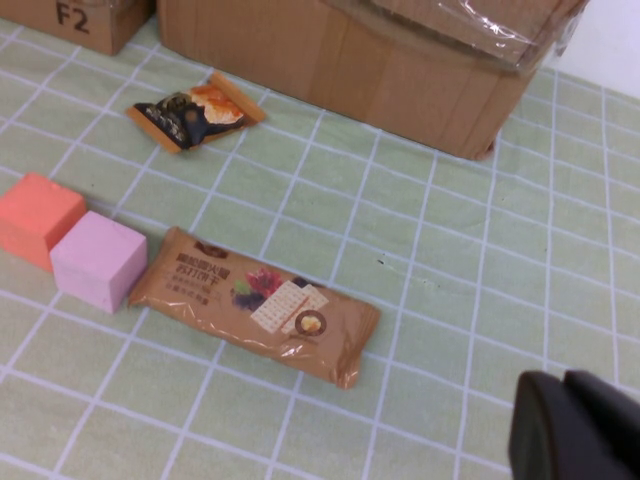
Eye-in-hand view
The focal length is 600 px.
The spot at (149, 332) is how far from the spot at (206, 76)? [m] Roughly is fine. roughly 0.23 m
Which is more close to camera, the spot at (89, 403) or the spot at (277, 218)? the spot at (89, 403)
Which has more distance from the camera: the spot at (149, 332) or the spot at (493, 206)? the spot at (493, 206)
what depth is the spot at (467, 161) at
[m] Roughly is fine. roughly 0.49 m
